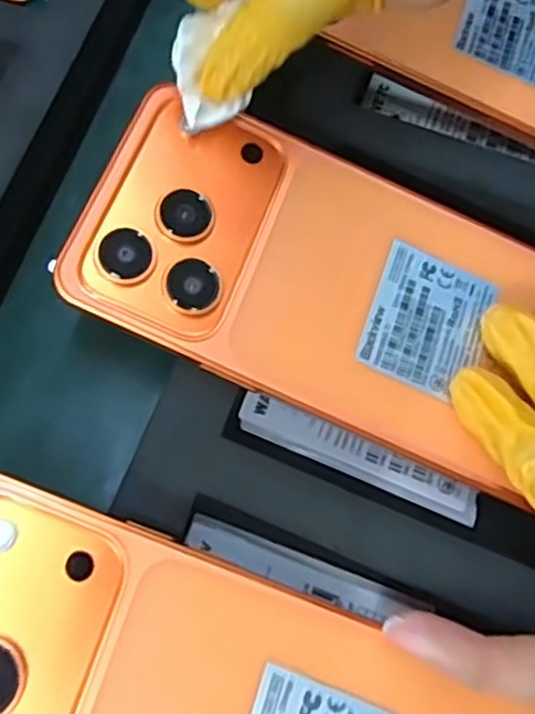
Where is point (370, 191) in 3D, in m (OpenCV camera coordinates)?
(0.031, -0.052, 0.217)

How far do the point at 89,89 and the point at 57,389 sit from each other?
0.336ft

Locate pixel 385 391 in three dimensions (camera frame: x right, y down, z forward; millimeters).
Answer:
(32, 8, 208)

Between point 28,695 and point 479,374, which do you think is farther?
point 479,374

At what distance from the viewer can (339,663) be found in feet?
0.627

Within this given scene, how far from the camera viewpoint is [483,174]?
0.228 metres

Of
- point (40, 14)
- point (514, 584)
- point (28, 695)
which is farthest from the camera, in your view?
point (40, 14)

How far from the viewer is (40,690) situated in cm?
17.3

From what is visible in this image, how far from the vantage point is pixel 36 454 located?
0.754 ft

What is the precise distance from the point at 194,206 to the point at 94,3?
0.094m

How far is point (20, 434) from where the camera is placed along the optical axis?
0.765 feet

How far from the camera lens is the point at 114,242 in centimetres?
19.3

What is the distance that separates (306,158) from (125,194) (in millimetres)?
57

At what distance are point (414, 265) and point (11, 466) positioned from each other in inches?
5.49

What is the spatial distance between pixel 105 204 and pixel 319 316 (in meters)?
0.068

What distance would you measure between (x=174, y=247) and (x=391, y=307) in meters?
0.066

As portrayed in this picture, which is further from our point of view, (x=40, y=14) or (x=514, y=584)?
(x=40, y=14)

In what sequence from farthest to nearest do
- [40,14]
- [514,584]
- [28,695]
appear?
[40,14] > [514,584] > [28,695]

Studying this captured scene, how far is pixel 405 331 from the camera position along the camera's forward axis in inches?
8.38

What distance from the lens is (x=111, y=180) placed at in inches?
7.78

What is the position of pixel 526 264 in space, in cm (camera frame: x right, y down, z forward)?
(8.0, -3.0, 22.7)

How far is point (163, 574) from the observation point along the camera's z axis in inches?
7.25
